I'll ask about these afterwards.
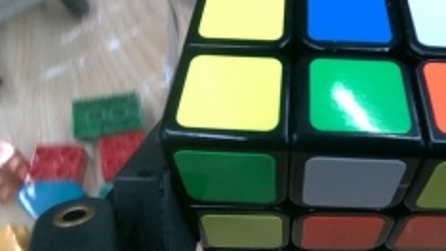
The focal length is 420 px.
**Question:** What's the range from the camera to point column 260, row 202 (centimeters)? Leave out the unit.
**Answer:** 7.8

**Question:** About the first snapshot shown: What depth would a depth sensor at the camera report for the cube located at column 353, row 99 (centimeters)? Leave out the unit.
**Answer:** 6.6

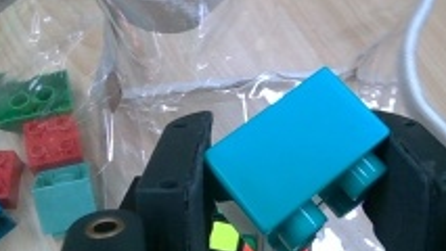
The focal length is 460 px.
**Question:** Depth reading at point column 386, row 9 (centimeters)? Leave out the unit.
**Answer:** 40.3

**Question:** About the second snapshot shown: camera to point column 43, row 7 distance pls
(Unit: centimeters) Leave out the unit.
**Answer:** 36.2

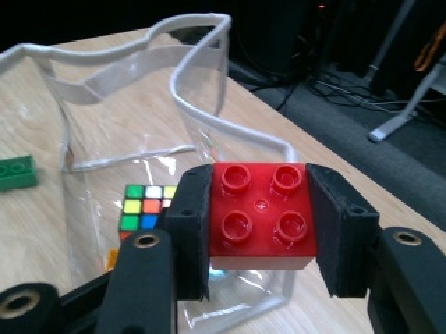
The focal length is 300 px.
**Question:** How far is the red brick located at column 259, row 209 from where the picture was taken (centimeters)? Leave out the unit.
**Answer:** 9.5

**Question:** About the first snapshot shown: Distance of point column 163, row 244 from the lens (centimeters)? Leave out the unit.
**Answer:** 7.3

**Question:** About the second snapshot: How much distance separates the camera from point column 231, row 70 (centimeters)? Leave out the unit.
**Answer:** 35.3

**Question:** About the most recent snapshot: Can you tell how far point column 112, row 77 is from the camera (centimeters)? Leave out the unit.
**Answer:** 27.5

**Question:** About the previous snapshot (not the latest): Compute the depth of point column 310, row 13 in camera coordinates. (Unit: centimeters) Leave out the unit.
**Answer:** 39.0

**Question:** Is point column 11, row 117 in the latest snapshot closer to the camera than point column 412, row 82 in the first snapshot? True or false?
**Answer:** false

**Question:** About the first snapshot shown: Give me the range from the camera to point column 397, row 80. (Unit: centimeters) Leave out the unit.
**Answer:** 6.7

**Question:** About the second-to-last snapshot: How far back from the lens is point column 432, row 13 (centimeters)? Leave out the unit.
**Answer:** 40.5

